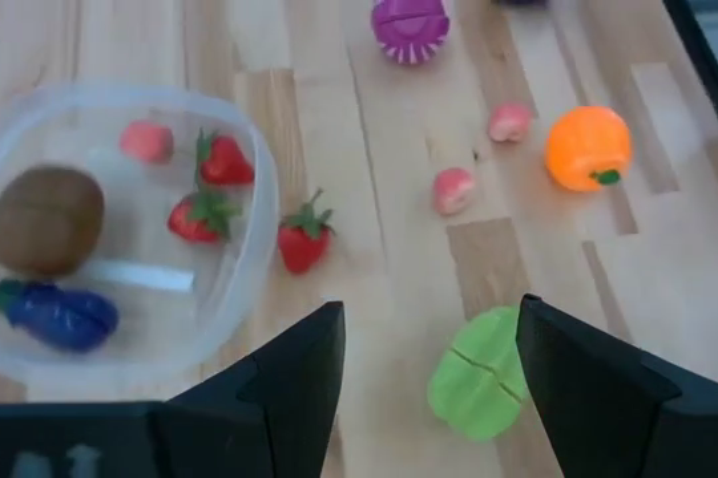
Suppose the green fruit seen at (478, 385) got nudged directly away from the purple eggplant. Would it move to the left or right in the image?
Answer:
right
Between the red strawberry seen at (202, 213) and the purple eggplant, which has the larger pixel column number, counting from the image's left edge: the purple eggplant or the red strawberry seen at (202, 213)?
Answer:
the red strawberry
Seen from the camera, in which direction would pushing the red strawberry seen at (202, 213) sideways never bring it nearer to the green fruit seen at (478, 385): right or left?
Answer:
left
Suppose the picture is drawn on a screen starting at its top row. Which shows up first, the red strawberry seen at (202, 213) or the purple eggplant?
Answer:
the red strawberry
